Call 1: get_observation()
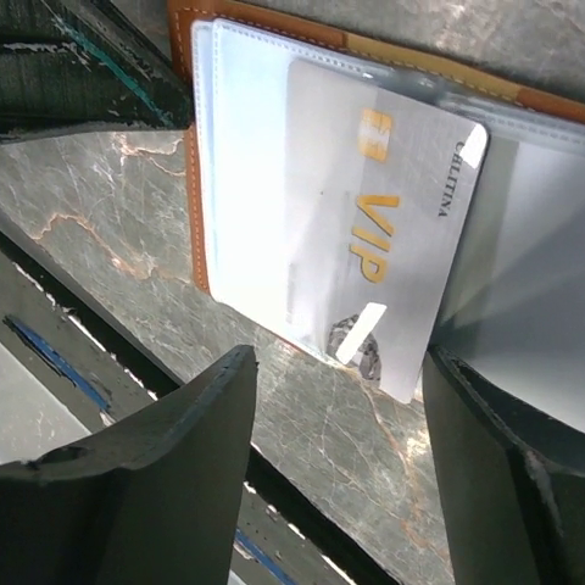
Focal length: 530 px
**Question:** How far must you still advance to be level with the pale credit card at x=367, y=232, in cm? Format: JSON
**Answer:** {"answer_cm": 2.1}

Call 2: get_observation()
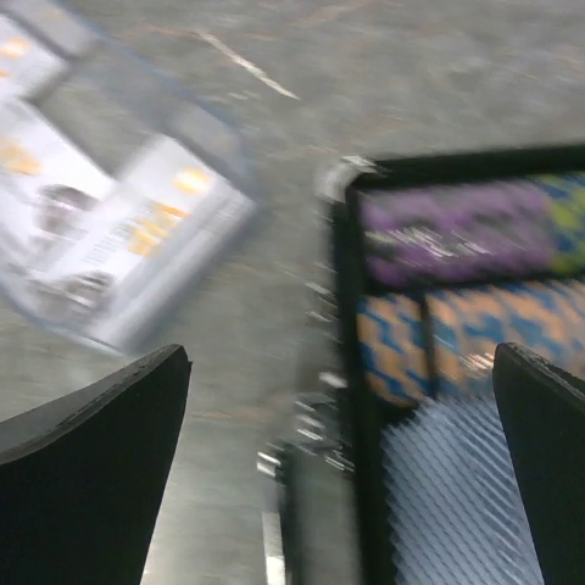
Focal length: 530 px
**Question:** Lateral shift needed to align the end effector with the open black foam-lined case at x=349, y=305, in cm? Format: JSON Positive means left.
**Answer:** {"left_cm": -0.3}

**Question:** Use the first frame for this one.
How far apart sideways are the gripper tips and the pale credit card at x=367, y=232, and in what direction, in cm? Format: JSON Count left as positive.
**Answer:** {"left_cm": -0.7}

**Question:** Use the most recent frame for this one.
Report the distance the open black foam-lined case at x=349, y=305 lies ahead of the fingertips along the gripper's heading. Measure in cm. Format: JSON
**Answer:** {"answer_cm": 3.4}

